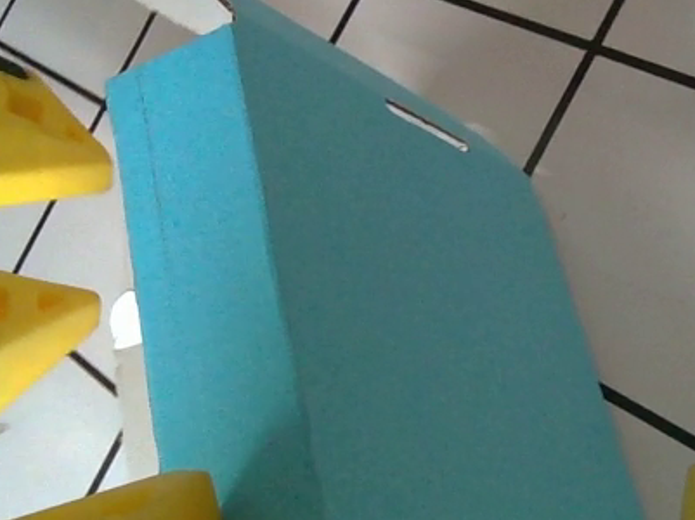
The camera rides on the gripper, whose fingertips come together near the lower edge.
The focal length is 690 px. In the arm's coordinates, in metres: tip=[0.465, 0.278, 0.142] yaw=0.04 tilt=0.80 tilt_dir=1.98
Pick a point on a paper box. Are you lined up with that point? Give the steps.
Paper box: pixel (368, 356)
Where the gripper would land if lowered vertically: (501, 488)
Gap right in the picture: about -0.014 m
Gap up in the picture: about 0.021 m
Picture right, in the arm's axes = (cos(yaw), sin(yaw)) = (cos(0.04), sin(0.04)) = (0.999, 0.040)
Picture up, in the arm's axes = (-sin(yaw), cos(yaw)) = (-0.040, 0.999)
Move = gap right * picture right + gap up * picture up = -0.014 * (0.999, 0.040) + 0.021 * (-0.040, 0.999) = (-0.015, 0.020) m
New position = tip + move = (0.465, 0.278) + (-0.015, 0.020) = (0.450, 0.298) m
Length of the move = sqrt((-0.015)^2 + 0.020^2) = 0.025 m
Lined up (within 0.02 m)? 0.025 >= 0.02, so no
